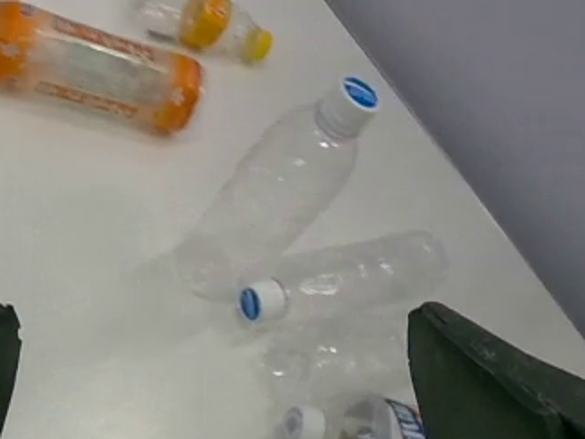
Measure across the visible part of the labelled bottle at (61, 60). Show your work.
True span ≈ 6.1 cm
Opposite edges: (50, 97), (75, 21)
Apparent span = √((75 − 50)² + (97 − 21)²) = 80 px
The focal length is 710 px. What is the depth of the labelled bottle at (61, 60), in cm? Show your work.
Distance = focal length × true span / apparent span = 710 × 6.1 / 80 = 54.1 cm
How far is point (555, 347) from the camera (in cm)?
73.0
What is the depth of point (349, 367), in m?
0.572
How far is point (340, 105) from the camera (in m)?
0.411
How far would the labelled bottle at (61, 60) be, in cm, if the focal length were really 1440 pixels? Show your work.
Distance = focal length × true span / apparent span = 1440 × 6.1 / 80 = 109.8 cm
